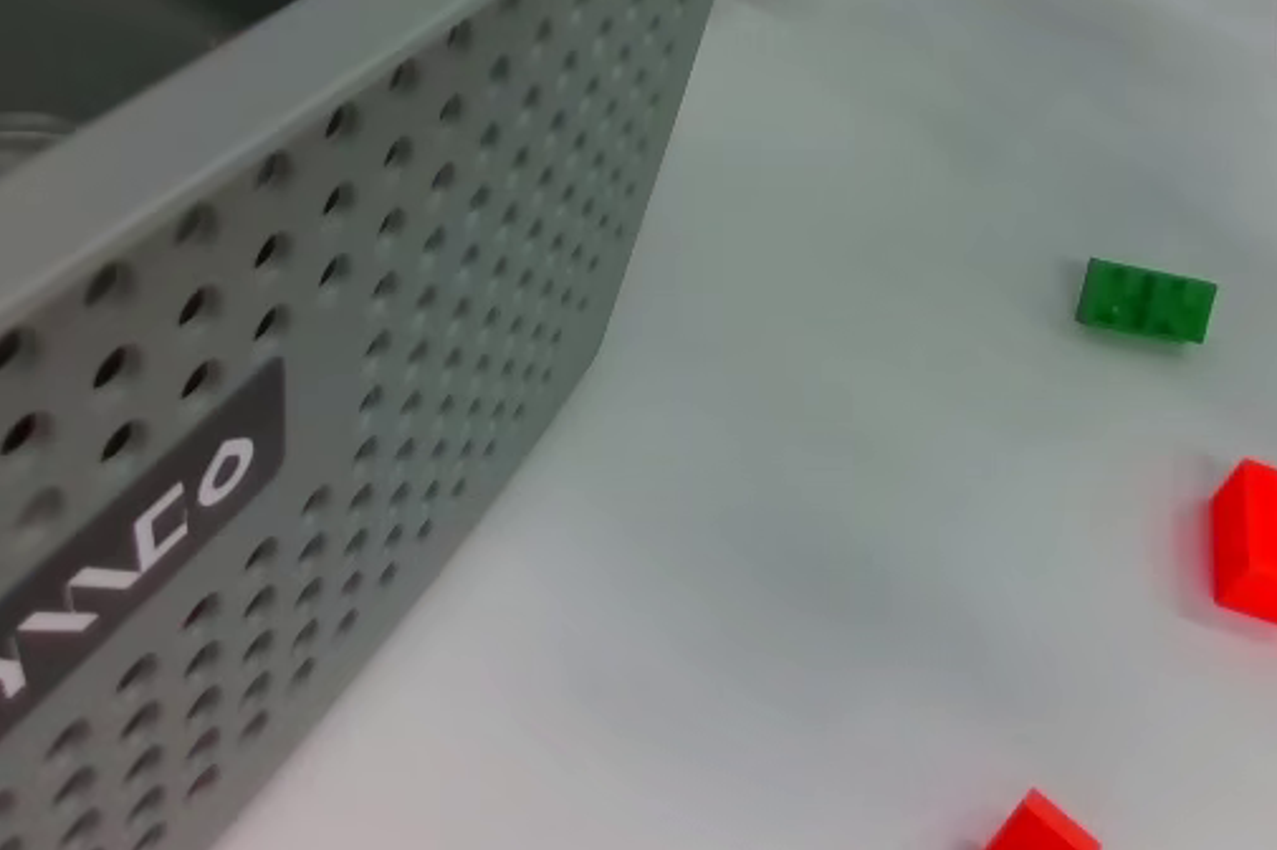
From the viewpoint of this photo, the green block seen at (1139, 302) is 15.2 in away.
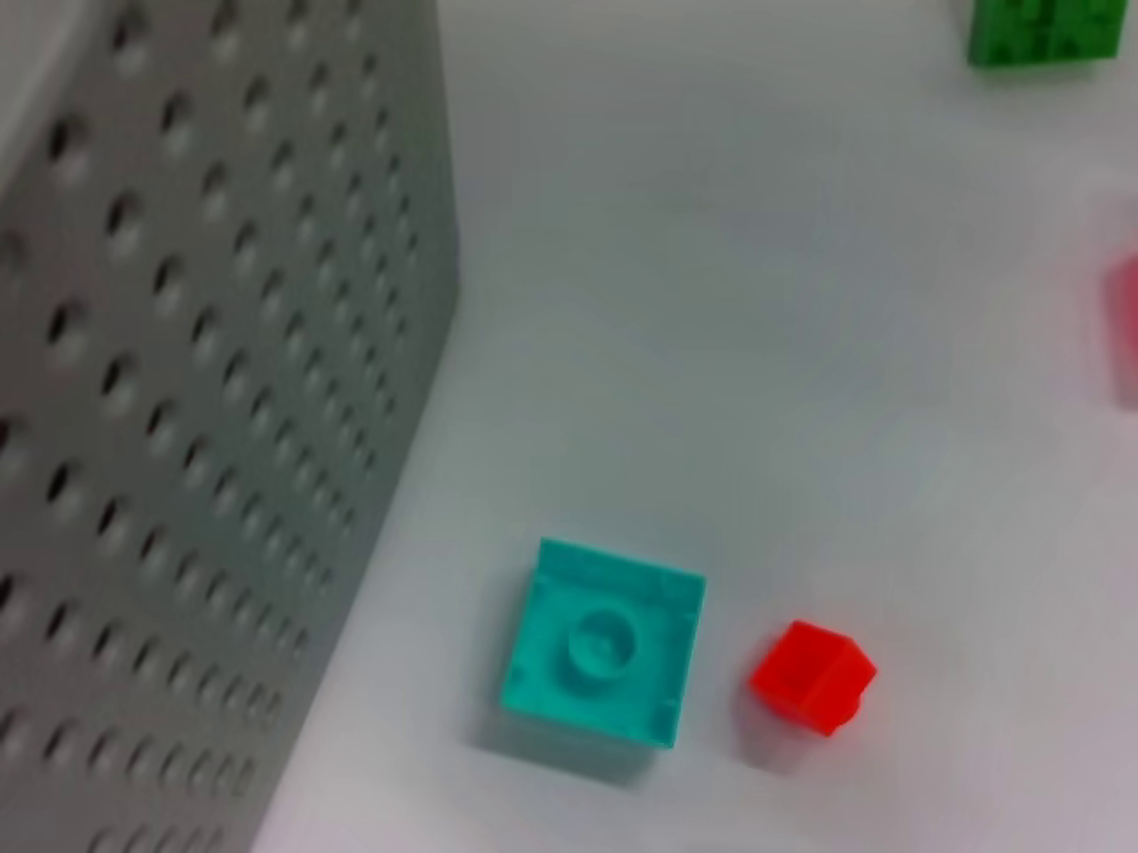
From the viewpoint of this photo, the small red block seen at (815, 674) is 7.6 in away.
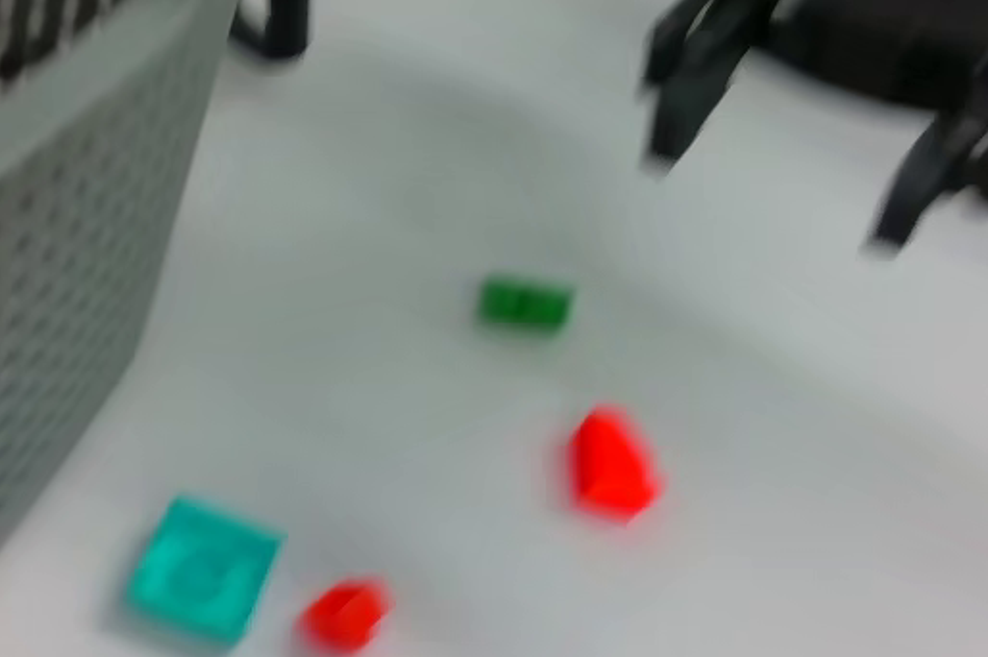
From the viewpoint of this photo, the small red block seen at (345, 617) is 11.9 in away.
